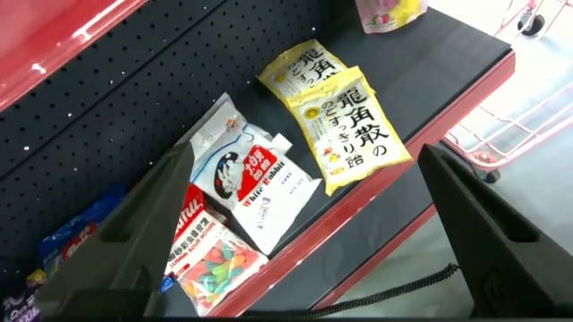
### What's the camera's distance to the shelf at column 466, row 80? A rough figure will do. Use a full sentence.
Looking through the camera, the shelf at column 466, row 80 is about 47 cm away.

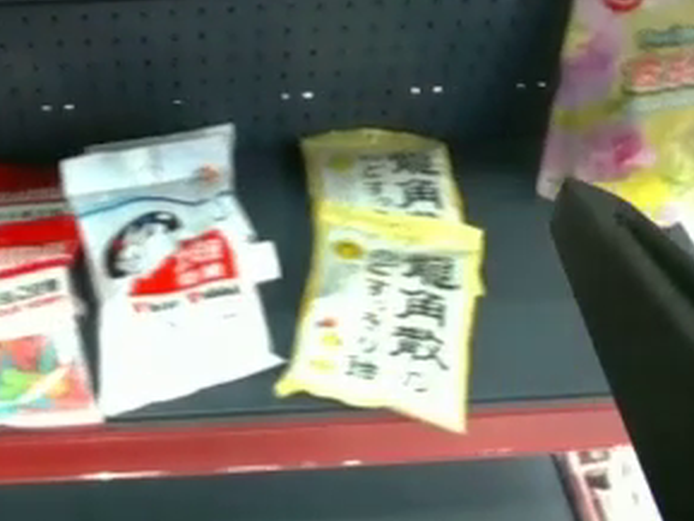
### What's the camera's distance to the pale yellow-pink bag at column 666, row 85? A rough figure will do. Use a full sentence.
Looking through the camera, the pale yellow-pink bag at column 666, row 85 is about 69 cm away.

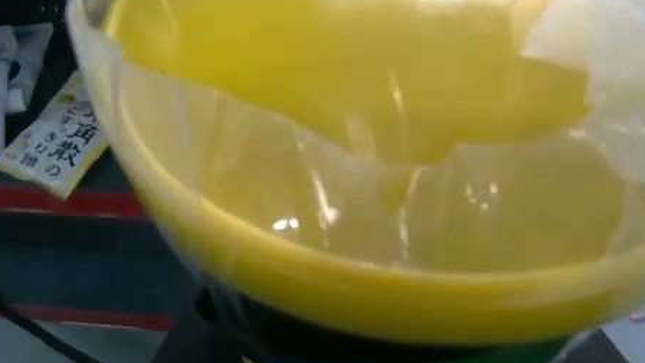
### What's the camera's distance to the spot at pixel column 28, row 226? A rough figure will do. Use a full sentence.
Looking through the camera, the spot at pixel column 28, row 226 is about 106 cm away.

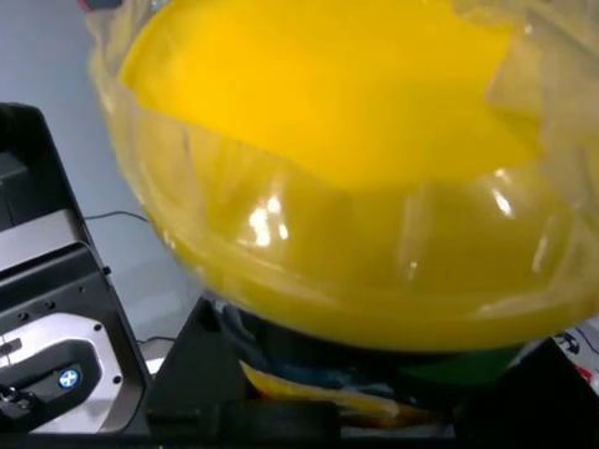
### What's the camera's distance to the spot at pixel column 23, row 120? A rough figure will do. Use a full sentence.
Looking through the camera, the spot at pixel column 23, row 120 is about 55 cm away.

